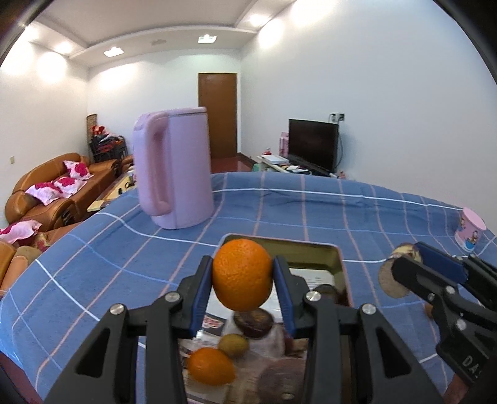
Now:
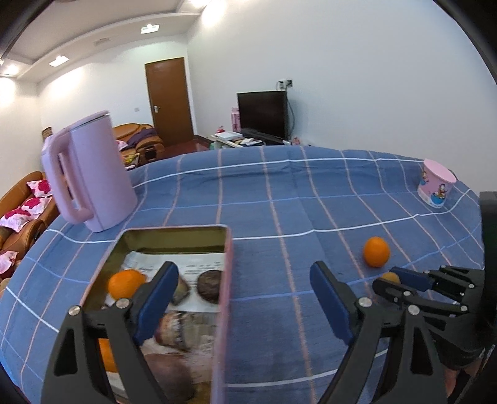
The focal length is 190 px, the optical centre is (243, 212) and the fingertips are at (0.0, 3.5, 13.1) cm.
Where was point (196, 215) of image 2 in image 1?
[283, 232]
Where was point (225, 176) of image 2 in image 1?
[308, 200]
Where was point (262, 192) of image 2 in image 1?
[339, 221]
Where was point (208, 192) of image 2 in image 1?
[290, 212]
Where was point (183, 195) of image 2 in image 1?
[265, 211]
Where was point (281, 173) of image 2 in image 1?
[355, 206]
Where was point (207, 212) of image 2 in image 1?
[294, 231]
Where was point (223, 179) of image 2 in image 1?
[306, 203]
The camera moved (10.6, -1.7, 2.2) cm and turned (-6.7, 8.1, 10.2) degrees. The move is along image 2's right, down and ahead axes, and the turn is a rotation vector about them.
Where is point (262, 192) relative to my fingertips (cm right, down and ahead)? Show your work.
In image 1: (339, 221)
Lens distortion: too large to triangulate
Depth by eye: about 34.7 cm
Right of the camera = (x - centre x) * depth / focal length = (262 - 243) * 34.7 / 190 = 3.5 cm
Down from the camera = (y - centre y) * depth / focal length = (192 - 212) * 34.7 / 190 = -3.7 cm
From the fingertips = (right, down, depth) - fingertips = (3.5, -3.7, 34.7) - (0.0, 3.5, 13.1) = (3.5, -7.2, 21.6) cm
Between the fingers? no
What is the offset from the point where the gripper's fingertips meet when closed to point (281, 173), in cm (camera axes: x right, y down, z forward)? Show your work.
In image 1: (355, 206)
Lens distortion: too large to triangulate
Depth by eye: about 35.9 cm
Right of the camera: about 7.5 cm
Down from the camera: about -7.6 cm
From the fingertips = (right, down, depth) - fingertips = (7.5, -7.6, 35.9) - (0.0, 3.5, 13.1) = (7.5, -11.1, 22.8) cm
Between the fingers? no
